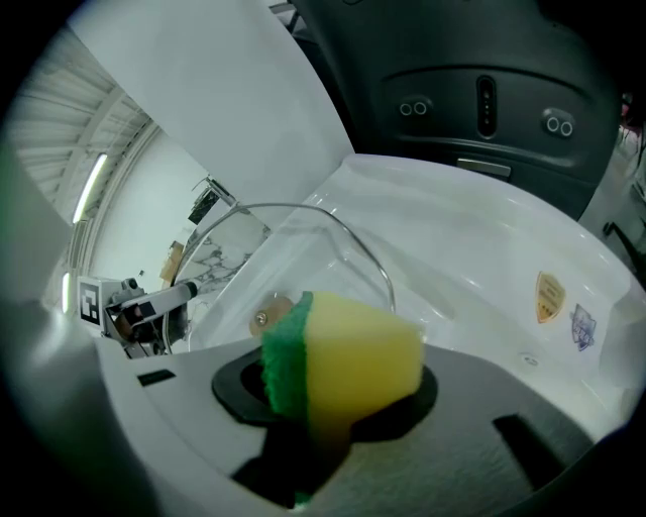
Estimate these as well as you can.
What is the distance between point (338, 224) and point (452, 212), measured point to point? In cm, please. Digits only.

14.0

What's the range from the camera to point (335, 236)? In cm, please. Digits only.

22.3

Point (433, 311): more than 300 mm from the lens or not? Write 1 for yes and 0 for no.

0

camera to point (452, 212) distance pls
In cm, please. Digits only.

12.7

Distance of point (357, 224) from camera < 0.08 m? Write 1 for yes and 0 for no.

0

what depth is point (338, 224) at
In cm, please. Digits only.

21.1

